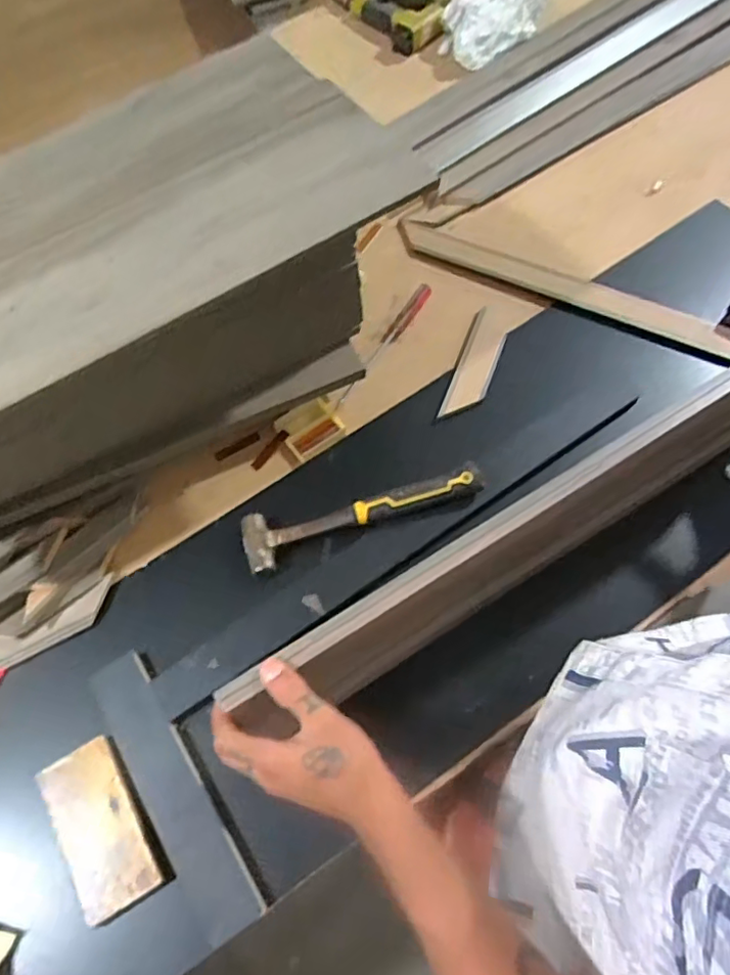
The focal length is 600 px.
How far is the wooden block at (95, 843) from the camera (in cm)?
58.0
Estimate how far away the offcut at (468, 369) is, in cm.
78.7
